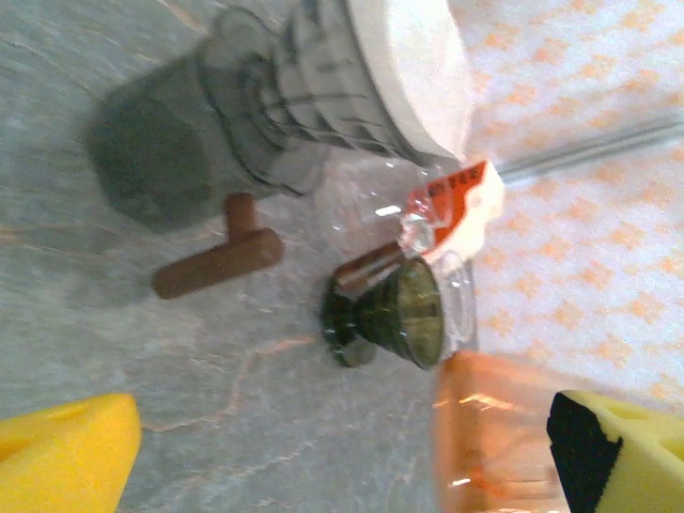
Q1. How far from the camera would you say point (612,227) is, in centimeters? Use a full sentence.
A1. The z-distance from the camera to point (612,227) is 81.1 centimeters.

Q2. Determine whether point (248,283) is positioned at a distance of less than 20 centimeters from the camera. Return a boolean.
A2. False

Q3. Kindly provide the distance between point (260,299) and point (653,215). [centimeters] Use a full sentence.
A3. Point (260,299) and point (653,215) sit about 80.1 centimeters from each other.

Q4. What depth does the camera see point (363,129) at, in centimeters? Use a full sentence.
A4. From where the picture was taken, point (363,129) is about 16.6 centimeters away.

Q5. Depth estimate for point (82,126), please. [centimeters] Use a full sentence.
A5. The estimated depth of point (82,126) from the camera is 23.1 centimeters.

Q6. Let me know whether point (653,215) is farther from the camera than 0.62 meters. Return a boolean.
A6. True

